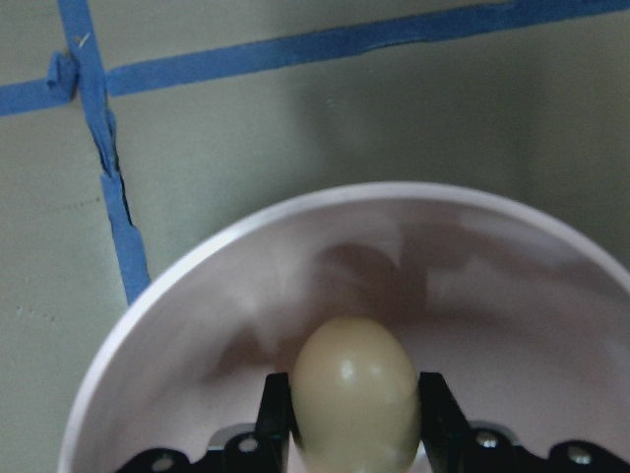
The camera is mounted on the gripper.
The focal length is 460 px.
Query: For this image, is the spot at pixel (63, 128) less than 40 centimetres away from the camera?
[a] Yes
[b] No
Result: [a]
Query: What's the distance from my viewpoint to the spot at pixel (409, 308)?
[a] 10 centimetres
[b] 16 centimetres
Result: [b]
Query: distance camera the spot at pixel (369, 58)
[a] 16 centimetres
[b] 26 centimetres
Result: [a]
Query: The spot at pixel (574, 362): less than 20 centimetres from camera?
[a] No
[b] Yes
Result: [b]
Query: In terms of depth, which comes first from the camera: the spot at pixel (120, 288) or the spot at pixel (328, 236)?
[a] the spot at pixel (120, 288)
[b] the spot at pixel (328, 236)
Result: [b]
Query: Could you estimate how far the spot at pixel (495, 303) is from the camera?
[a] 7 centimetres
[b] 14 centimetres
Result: [b]
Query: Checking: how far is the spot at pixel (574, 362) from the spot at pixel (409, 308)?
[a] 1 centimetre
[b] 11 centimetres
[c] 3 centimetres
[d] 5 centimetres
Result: [d]
